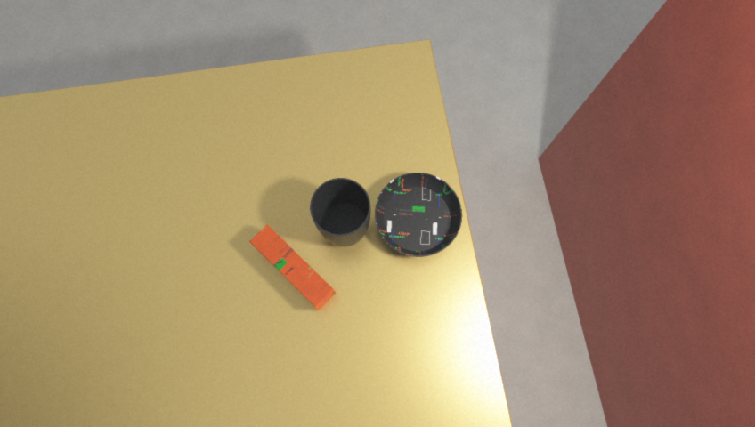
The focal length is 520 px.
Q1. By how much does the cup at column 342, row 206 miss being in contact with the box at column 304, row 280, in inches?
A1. 1.4 inches.

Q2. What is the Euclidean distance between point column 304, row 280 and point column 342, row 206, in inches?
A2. 4.4 inches.

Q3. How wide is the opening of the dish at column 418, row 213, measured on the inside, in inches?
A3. 4.1 inches.

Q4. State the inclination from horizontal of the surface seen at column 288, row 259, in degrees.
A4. 0°.

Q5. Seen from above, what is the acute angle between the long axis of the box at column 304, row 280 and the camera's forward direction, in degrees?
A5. 47°.

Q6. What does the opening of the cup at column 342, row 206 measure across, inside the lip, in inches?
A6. 2.5 inches.

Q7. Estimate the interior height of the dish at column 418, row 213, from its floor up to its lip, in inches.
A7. 0.9 inches.

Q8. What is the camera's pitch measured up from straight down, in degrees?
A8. 16°.

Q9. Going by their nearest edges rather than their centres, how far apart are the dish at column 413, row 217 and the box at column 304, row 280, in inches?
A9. 3.3 inches.

